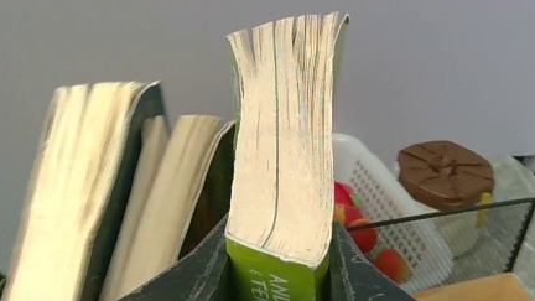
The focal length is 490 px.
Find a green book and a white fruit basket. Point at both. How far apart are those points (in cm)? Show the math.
Green book: pixel (286, 65), depth: about 14.4 cm
White fruit basket: pixel (421, 244), depth: about 51.9 cm
Offset across the image: about 16.8 cm
Depth offset = 51.9 - 14.4 = 37.5 cm
Straight-line distance = sqrt(offset across the image^2 + depth offset^2) = sqrt(16.8^2 + 37.5^2) = 41.1 cm
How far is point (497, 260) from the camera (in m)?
0.58
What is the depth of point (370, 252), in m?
0.54
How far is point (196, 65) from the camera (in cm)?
51.0
